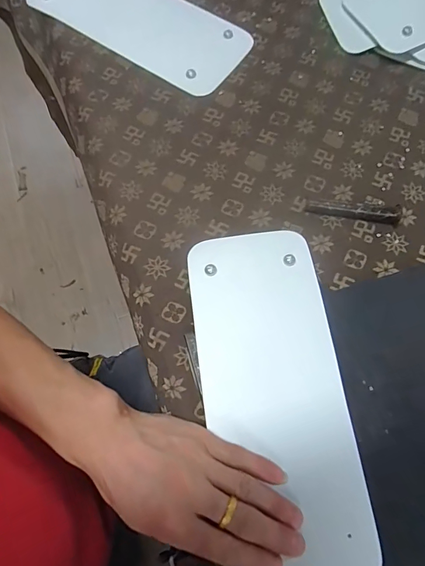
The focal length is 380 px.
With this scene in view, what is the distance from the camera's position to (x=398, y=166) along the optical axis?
0.412 meters

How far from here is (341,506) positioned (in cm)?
30.0

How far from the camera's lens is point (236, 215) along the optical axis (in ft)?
1.304

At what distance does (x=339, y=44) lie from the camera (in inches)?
18.59

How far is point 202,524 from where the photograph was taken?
0.265 m

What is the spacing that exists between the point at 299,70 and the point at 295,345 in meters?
0.336

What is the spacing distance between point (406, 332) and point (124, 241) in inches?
11.25

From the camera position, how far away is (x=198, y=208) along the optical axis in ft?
1.313

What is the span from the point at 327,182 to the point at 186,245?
0.549 ft

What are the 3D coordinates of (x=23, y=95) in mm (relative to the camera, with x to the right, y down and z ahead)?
(-680, -674, 1356)

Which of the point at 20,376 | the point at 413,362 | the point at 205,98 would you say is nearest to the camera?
the point at 20,376

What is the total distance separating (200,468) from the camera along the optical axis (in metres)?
0.284

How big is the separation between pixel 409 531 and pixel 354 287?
0.665 feet

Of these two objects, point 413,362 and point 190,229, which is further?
point 190,229

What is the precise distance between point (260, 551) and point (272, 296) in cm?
20.4

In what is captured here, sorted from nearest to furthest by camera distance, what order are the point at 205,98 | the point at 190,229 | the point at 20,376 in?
the point at 20,376, the point at 190,229, the point at 205,98

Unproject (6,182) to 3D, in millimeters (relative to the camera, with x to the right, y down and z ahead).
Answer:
(-694, -338, 1274)

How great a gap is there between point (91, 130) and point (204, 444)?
355 mm

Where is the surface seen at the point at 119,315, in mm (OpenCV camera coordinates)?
(-277, 97, 1132)

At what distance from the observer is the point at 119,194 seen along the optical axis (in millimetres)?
407

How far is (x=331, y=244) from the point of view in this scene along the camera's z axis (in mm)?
384

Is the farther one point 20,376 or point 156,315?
point 156,315

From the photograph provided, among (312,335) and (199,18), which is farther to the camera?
(199,18)
